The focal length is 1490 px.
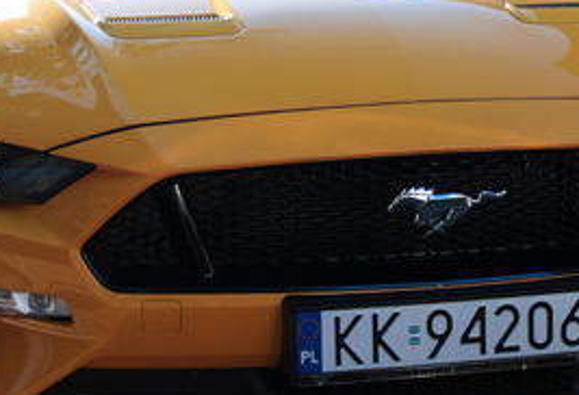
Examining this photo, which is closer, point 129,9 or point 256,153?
point 256,153

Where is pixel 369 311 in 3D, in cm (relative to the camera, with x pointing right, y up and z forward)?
(14, -20, 255)

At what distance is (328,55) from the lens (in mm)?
2783

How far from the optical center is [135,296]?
2.54 metres

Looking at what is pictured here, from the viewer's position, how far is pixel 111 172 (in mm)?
2561

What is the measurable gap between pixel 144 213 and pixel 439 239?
0.53 m

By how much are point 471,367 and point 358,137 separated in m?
0.45

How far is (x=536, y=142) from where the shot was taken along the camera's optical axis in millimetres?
2637

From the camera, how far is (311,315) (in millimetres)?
2534

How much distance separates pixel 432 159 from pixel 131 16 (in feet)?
2.34

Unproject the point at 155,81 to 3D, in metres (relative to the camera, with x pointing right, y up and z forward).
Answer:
(-0.24, 0.21, 2.68)

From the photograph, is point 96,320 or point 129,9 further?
point 129,9

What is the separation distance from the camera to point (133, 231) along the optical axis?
8.54 ft

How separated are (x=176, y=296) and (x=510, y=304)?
1.91 ft

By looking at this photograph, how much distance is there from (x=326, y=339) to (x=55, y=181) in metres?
0.54

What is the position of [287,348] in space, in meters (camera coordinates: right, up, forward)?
(0.00, -0.26, 2.55)

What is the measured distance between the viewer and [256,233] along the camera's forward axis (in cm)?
262

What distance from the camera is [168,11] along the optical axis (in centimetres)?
298

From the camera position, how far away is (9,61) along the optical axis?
2.80 meters

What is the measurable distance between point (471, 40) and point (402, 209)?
439mm
